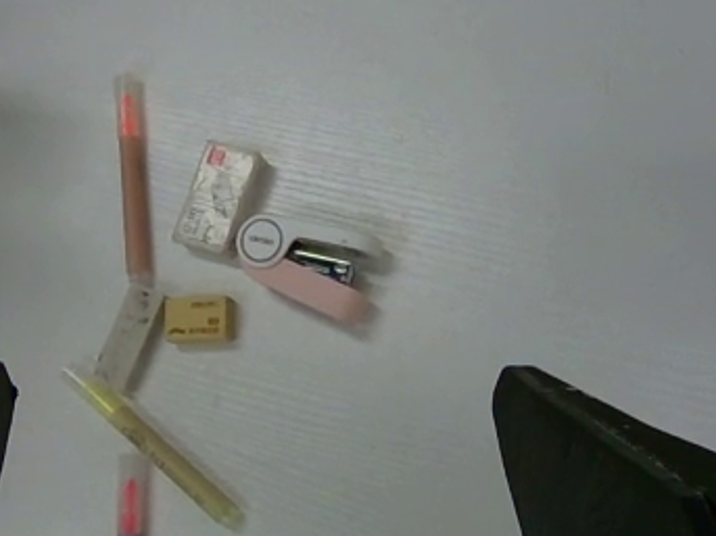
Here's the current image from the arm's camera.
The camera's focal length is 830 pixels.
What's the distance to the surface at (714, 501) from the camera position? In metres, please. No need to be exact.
0.09 m
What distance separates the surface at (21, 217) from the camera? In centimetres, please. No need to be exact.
44 cm
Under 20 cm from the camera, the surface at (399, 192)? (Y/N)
N
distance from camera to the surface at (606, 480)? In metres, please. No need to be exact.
0.11 m
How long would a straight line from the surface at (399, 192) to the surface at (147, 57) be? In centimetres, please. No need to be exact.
17 cm
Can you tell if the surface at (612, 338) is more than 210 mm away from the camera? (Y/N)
Y
